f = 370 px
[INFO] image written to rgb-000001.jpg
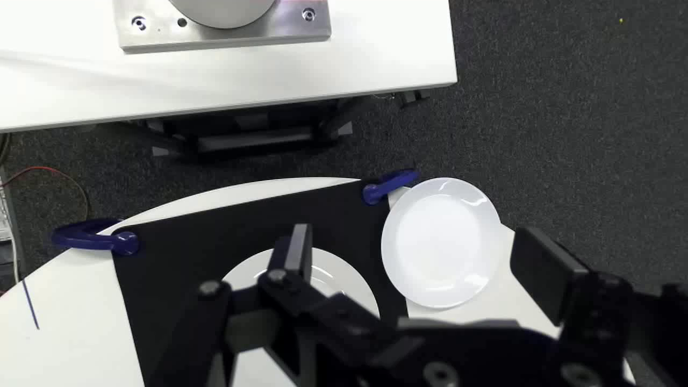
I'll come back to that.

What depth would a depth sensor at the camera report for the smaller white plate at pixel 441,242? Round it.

~55 cm

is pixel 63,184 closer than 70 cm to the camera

nope

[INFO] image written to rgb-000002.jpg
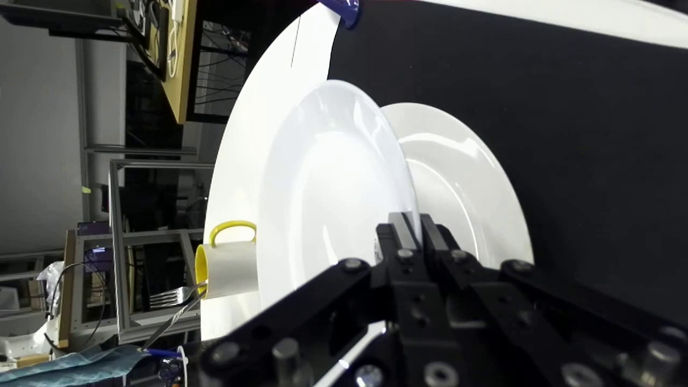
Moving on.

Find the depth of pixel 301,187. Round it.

~27 cm

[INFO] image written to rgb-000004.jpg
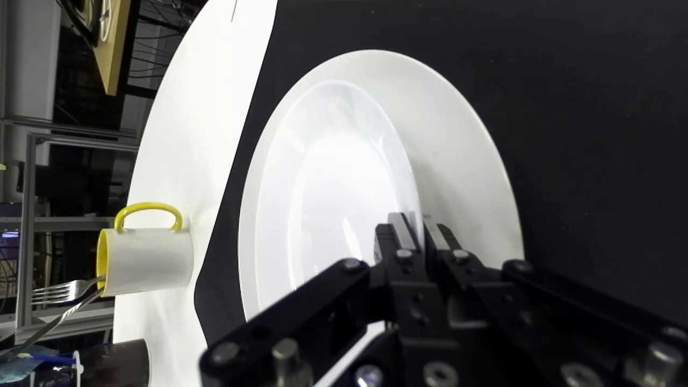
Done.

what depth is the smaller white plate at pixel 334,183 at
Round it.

~24 cm

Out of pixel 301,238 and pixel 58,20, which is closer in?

pixel 301,238

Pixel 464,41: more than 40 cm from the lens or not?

nope

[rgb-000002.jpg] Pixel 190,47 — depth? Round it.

~114 cm

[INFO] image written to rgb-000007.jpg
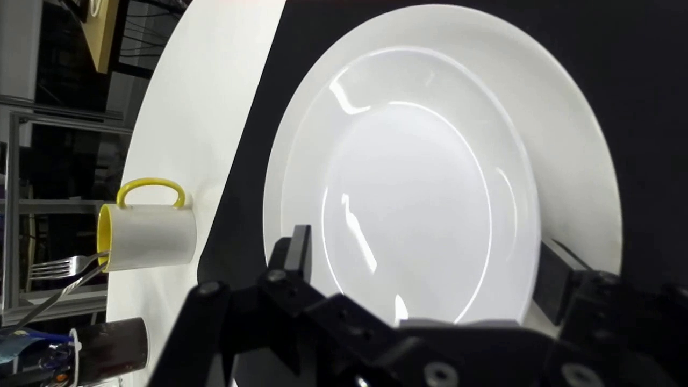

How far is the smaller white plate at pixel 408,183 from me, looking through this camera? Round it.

~21 cm

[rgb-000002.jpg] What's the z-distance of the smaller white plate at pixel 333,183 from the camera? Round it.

~25 cm

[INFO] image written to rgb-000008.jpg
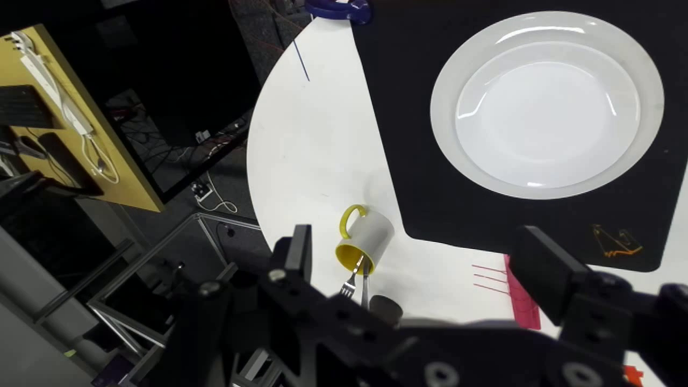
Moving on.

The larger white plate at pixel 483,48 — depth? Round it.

~42 cm

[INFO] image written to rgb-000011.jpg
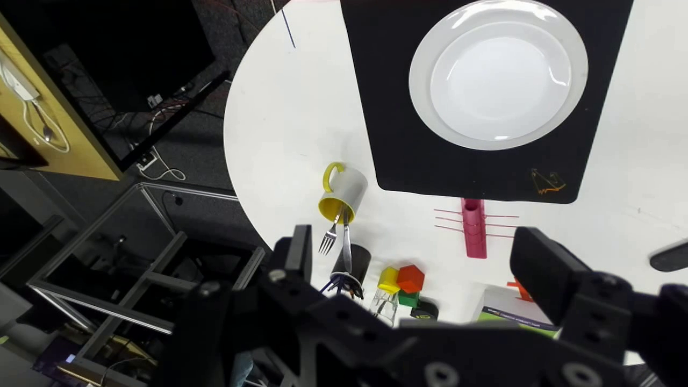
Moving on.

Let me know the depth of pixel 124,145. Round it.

~242 cm

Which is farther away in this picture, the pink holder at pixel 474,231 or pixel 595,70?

the pink holder at pixel 474,231

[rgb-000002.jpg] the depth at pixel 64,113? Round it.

~347 cm

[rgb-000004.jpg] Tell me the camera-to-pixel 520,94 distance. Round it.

~16 cm

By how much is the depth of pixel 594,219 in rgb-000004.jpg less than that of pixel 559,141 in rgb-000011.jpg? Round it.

45 cm

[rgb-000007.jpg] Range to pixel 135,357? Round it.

~60 cm

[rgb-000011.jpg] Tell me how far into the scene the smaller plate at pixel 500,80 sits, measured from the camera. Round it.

~55 cm

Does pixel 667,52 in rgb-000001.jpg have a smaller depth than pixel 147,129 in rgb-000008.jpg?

yep

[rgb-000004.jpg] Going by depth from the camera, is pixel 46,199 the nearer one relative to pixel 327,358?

nope

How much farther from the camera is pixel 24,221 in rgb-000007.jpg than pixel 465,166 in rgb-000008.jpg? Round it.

186 cm

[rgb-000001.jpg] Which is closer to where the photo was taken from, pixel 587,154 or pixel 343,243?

pixel 343,243

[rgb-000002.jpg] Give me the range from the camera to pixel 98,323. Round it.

~197 cm

